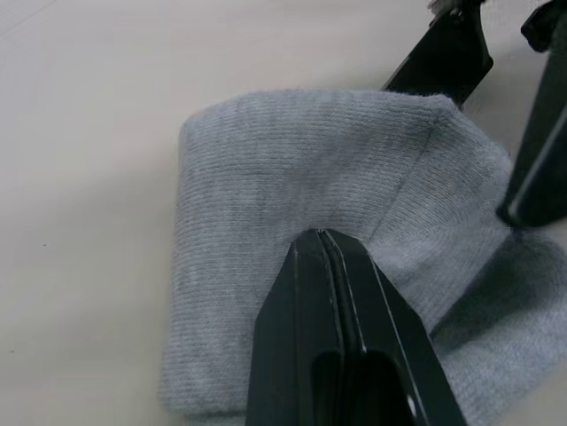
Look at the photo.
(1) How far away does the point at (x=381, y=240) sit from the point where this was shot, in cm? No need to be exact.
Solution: about 9 cm
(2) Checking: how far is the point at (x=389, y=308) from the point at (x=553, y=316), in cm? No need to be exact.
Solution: about 4 cm
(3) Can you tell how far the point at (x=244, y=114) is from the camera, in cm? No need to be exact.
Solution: about 9 cm
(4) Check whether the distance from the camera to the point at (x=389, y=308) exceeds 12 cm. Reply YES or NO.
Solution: NO
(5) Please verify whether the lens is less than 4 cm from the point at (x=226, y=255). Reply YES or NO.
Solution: NO
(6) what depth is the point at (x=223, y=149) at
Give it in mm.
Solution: about 87 mm
